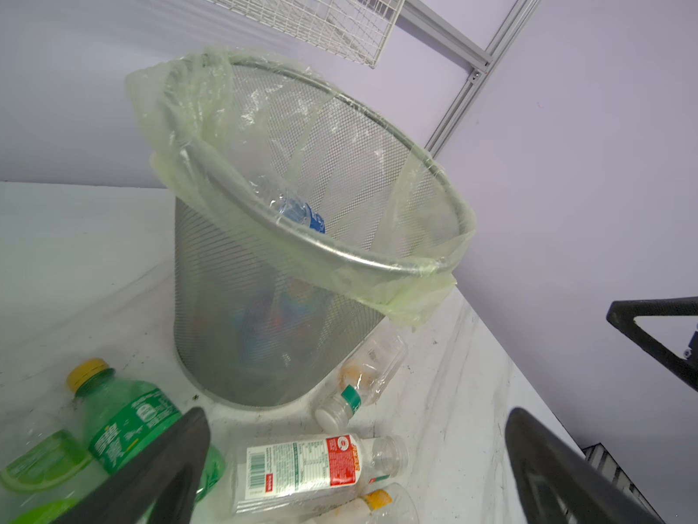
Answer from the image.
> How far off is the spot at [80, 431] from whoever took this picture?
255 millimeters
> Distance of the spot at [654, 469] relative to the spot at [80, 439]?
875 millimeters
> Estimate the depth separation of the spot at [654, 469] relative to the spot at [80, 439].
287 millimeters
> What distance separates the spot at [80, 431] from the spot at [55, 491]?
44 millimeters
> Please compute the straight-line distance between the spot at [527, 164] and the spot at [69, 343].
824 millimeters
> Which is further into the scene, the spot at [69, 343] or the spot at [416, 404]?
the spot at [416, 404]
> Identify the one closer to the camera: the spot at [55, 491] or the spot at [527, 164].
the spot at [55, 491]
